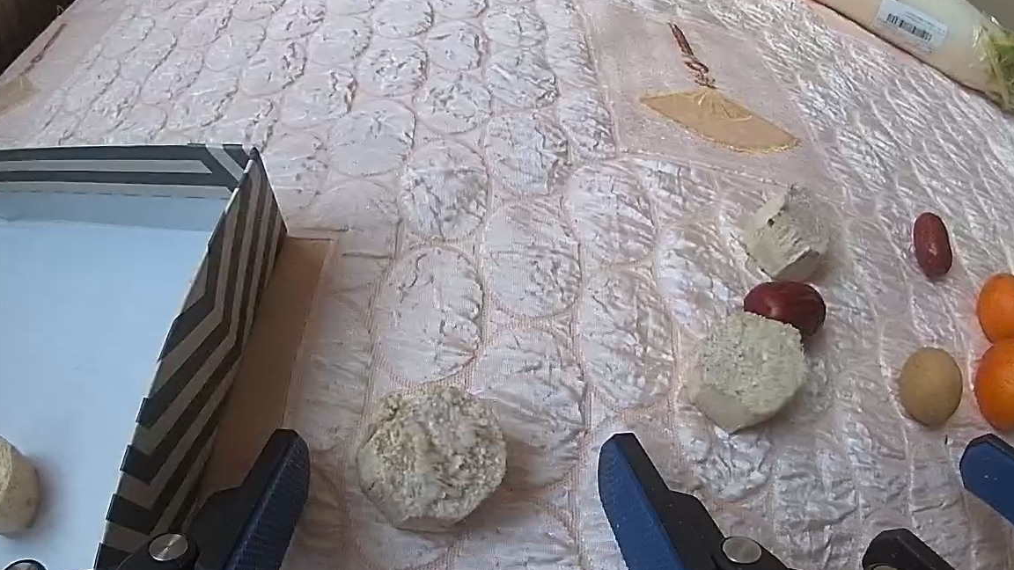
- If this image were projected onto a see-through screen, is the striped box at (195, 346) on the left or right for viewers behind the screen?
- right
- Which border of the image, right or left, is farther from the striped box at (195, 346)?
- right
